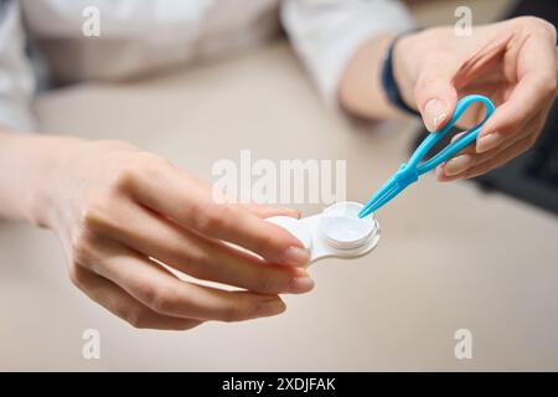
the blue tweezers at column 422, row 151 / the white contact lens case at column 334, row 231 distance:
5 centimeters
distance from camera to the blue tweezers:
40 centimeters
